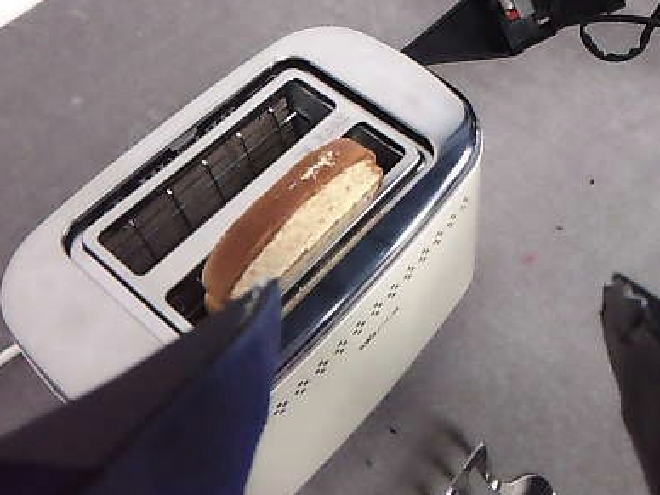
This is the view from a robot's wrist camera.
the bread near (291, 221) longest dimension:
0.104 m
